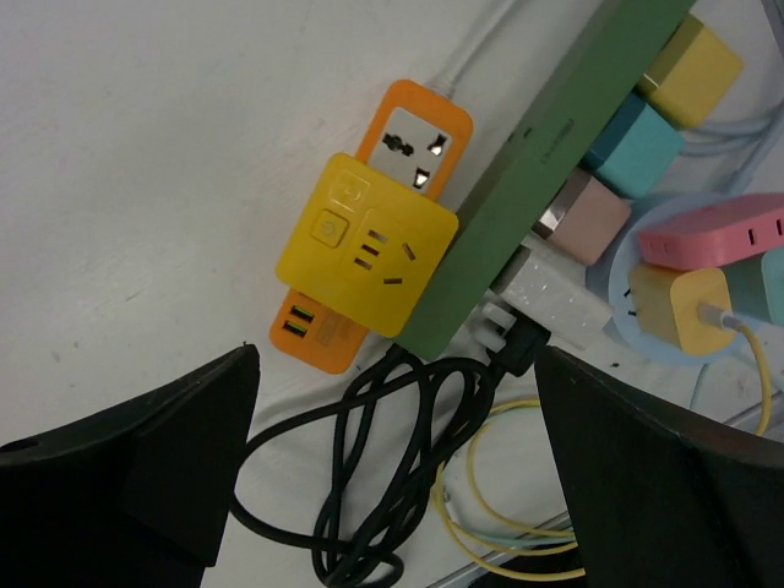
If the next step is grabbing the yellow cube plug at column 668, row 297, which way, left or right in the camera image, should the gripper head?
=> right
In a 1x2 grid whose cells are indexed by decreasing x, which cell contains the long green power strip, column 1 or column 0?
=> column 0
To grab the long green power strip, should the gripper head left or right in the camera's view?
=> right
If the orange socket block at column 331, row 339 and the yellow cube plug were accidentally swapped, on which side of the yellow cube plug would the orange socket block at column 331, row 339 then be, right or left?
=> right
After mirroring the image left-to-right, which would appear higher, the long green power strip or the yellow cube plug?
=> the long green power strip
